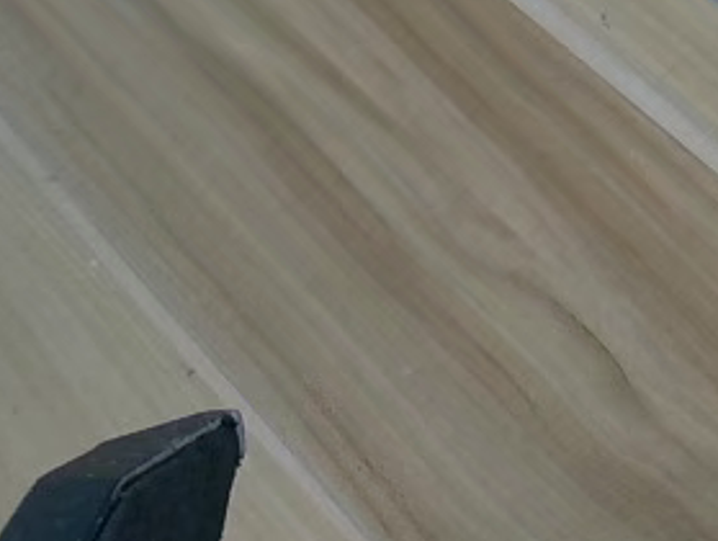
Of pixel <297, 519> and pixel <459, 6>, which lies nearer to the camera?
pixel <297, 519>
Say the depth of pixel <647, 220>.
~24.1 centimeters
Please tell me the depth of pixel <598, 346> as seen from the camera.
~22.2 centimeters
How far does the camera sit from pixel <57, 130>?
~25.3 centimeters
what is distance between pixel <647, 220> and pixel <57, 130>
~14.4 centimeters
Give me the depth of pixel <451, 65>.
~26.8 centimeters
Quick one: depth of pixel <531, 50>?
~27.2 centimeters
